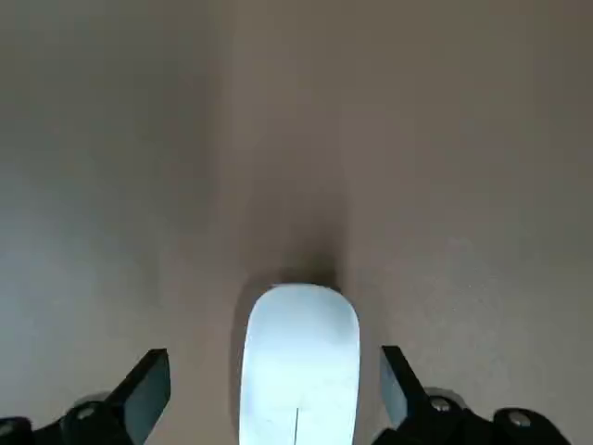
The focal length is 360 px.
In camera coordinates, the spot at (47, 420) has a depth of 20.3 cm.
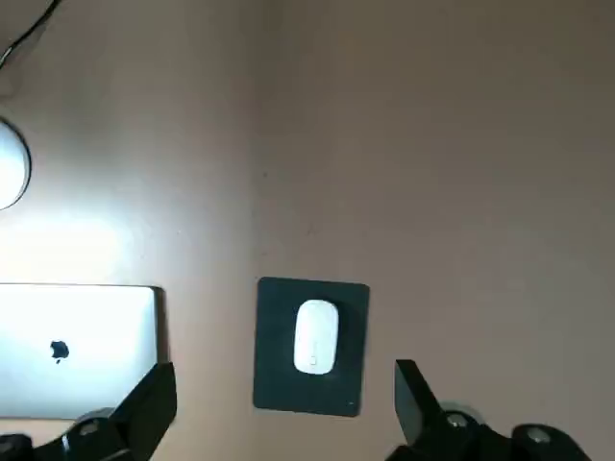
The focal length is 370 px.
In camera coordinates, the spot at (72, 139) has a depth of 53.9 cm.
